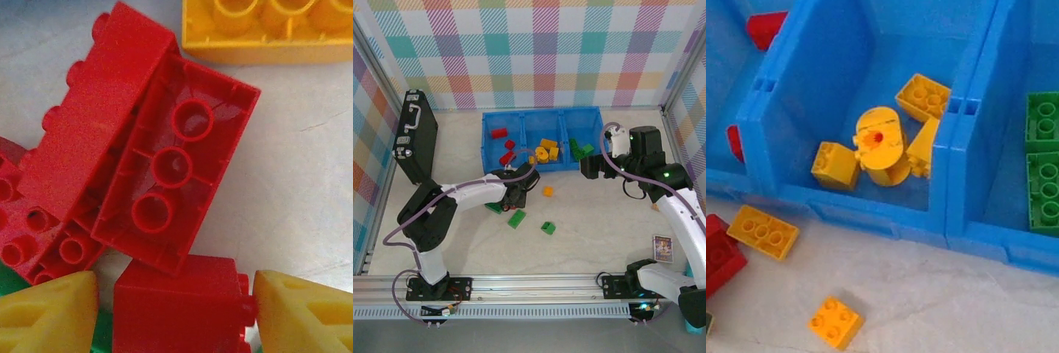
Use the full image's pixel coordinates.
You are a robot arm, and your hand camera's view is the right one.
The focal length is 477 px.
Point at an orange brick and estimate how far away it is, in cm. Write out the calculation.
Pixel: (836, 322)
Edges: (818, 310), (854, 336)
Apparent span = √((854 − 818)² + (336 − 310)²) = 44 px
Actual span ≈ 3.5 cm
Depth = focal length × actual span ÷ apparent span = 477 × 3.5 ÷ 44 = 37.9 cm
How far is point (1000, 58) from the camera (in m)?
0.32
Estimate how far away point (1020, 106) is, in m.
0.41
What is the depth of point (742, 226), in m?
0.42
